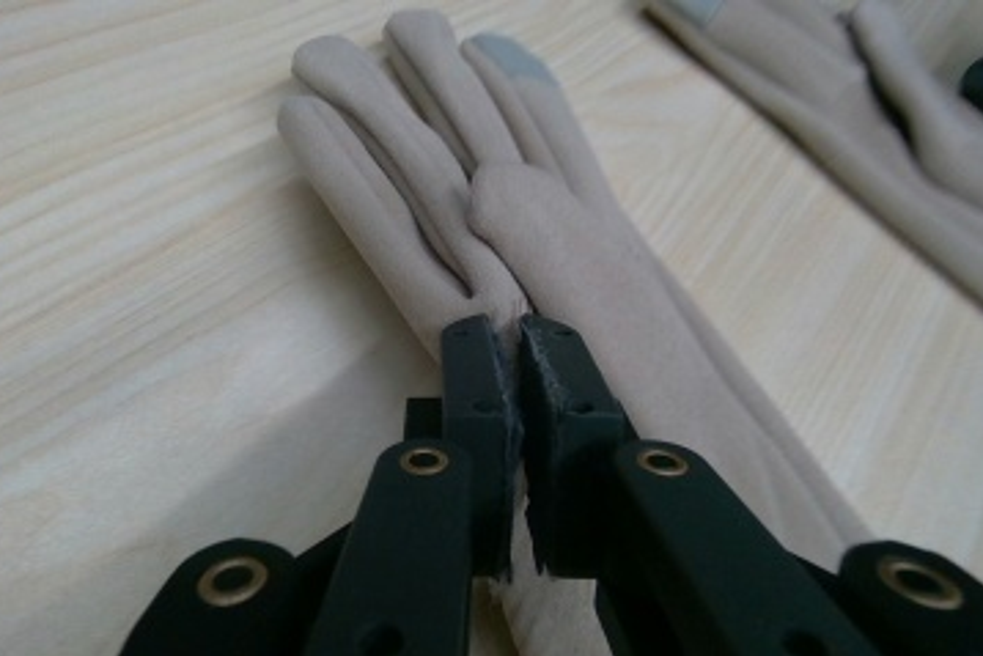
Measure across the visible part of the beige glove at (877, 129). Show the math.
Real size: about 4.7 cm
Edges: (836, 176), (927, 73)
Size in the image = sqrt((927 - 836)^2 + (176 - 73)^2) = 137 px
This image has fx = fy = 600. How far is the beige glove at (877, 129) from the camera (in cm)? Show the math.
Distance = focal length * real size / size in the image = 600 * 4.7 / 137 = 20.6 cm
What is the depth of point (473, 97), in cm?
16.0
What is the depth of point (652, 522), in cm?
6.1
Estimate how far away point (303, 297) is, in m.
0.135
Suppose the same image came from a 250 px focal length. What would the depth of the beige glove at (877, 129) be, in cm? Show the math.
Distance = focal length * real size / size in the image = 250 * 4.7 / 137 = 8.6 cm
